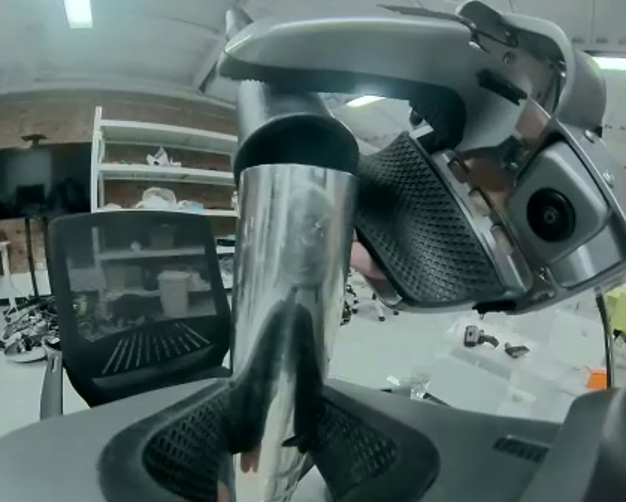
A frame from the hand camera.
The camera sees pixel [229, 106] at a depth of 2.93 m.
In this image, pixel [217, 112] is behind pixel [117, 99] by roughly 0.97 m.
Seen from the camera, of pixel [112, 305] and pixel [127, 172] the further one is pixel [127, 172].
The camera sees pixel [175, 66] at a depth of 2.19 m.
Between pixel [127, 172] and pixel [217, 112], the distance is 1.68 m.
In this image, the depth of pixel [339, 345] is roughly 1.89 m.
Taking depth into account, pixel [117, 99] and pixel [229, 106] are 1.56 m apart.
